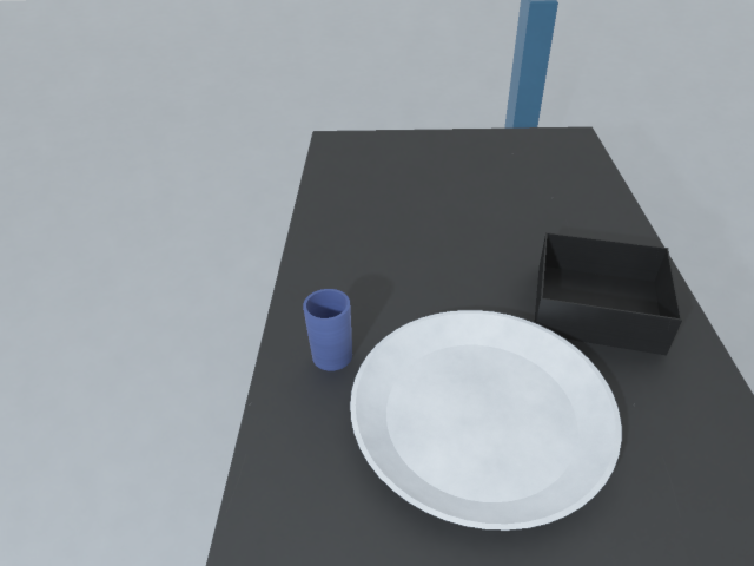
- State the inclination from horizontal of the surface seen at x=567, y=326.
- About 90 deg
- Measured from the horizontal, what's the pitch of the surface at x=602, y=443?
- About 35 deg
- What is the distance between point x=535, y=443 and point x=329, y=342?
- About 227 millimetres
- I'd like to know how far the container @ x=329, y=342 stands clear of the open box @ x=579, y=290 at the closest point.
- About 209 millimetres
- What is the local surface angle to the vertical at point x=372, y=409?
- About 56 deg
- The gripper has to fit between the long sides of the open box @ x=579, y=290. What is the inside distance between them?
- About 125 millimetres
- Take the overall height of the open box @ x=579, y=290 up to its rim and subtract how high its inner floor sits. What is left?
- About 52 millimetres
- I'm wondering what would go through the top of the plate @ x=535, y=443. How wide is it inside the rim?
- About 249 millimetres
